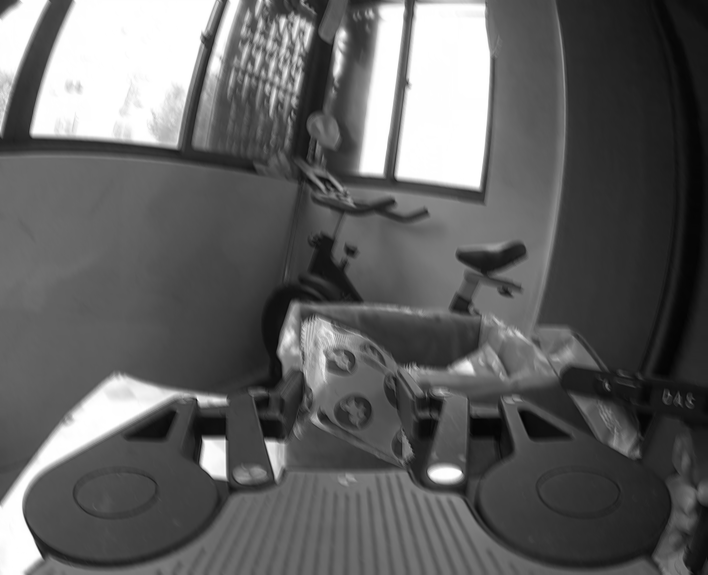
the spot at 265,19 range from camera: 1.34 m.
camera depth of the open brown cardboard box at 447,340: 0.48 m.
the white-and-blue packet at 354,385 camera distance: 0.14 m.
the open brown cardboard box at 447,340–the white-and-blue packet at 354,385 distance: 0.38 m.
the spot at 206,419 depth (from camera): 0.09 m.
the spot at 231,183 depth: 1.28 m.
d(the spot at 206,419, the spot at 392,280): 1.45 m.
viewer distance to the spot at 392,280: 1.51 m.
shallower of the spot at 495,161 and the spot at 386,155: The spot at 495,161.
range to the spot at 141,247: 1.00 m.
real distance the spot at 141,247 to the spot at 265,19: 1.46 m.
